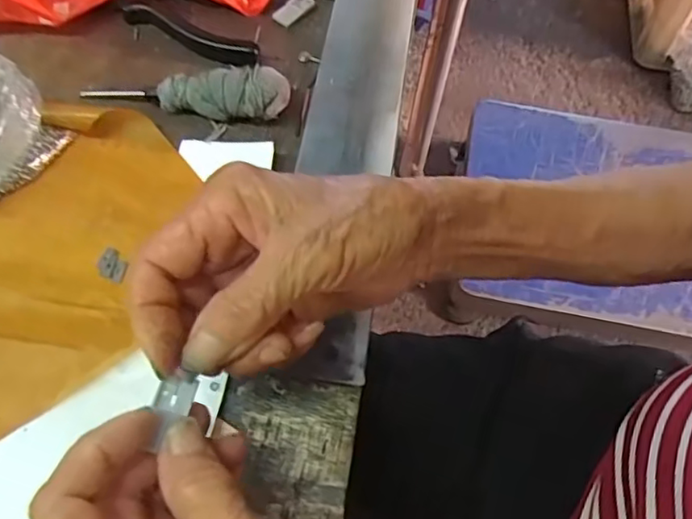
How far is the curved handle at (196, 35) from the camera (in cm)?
38.7
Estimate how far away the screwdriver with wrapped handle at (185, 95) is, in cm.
35.5
